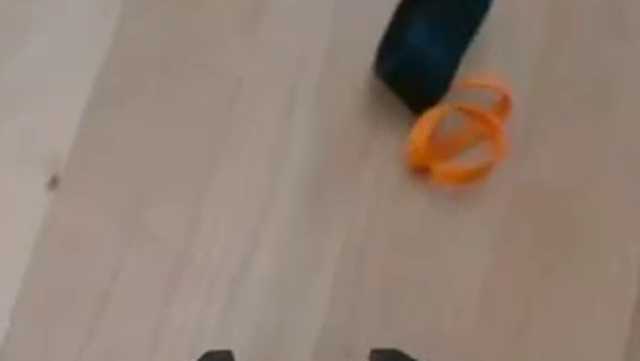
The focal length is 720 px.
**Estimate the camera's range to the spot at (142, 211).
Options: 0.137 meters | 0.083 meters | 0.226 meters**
0.226 meters

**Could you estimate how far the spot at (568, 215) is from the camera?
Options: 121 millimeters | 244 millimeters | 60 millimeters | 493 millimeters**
244 millimeters

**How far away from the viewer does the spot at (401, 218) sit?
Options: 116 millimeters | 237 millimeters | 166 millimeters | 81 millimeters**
237 millimeters

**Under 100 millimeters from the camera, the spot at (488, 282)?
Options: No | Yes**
No

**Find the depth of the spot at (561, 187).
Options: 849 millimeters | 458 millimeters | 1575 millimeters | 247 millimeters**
247 millimeters

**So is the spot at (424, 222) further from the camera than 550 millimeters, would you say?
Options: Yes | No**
No

